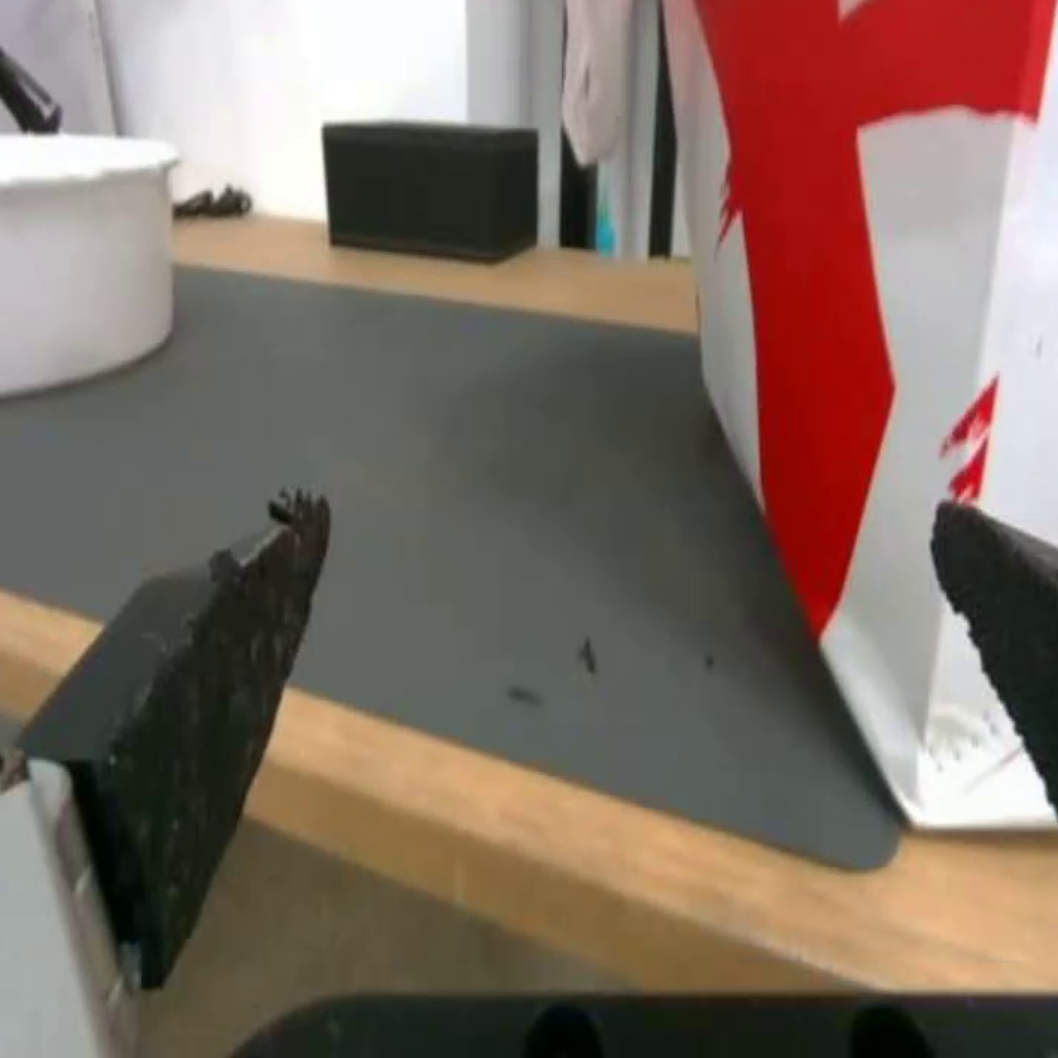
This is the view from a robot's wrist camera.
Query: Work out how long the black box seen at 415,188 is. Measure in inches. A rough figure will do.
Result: 9 in
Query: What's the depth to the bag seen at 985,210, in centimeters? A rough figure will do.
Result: 15 cm
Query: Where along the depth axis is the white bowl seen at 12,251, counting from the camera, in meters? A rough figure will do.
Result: 0.37 m
